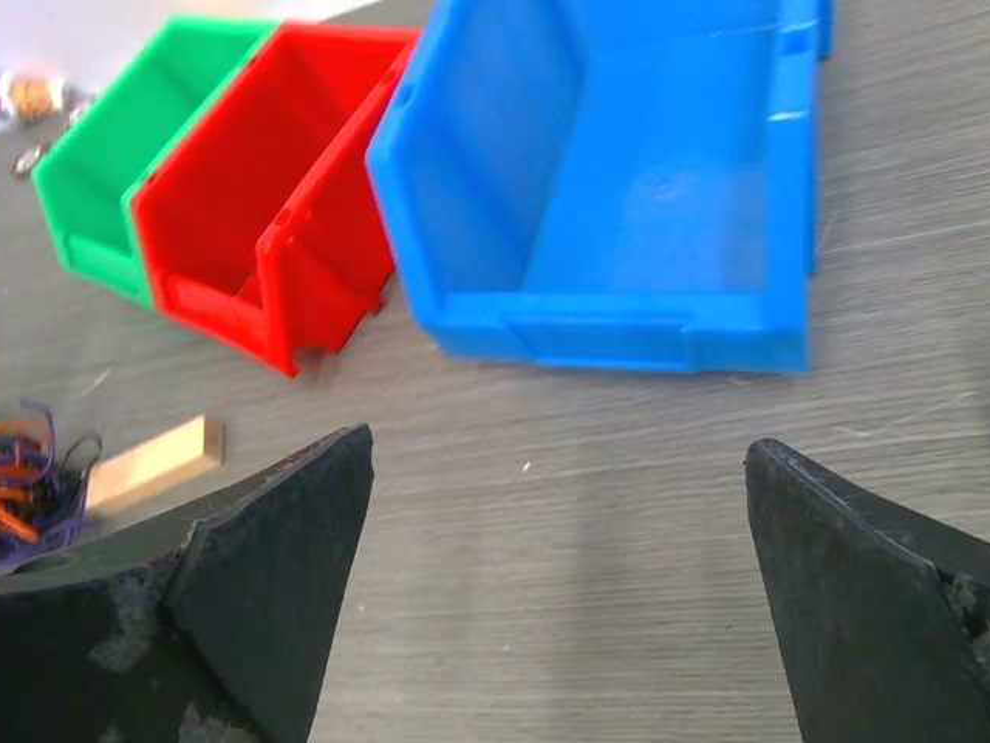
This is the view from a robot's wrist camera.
<question>To move the small tan wooden block at (x=180, y=455) toward the middle of the image, do I slide it left or right?</question>
<answer>right</answer>
<question>Suppose the red bin at (x=266, y=254) gets nudged to the left in the picture; would it end up more centred?</question>
<answer>no</answer>
<question>If the left and right halves of the photo were swapped, would the part of the red bin at (x=266, y=254) end up in the left half?</question>
<answer>no</answer>
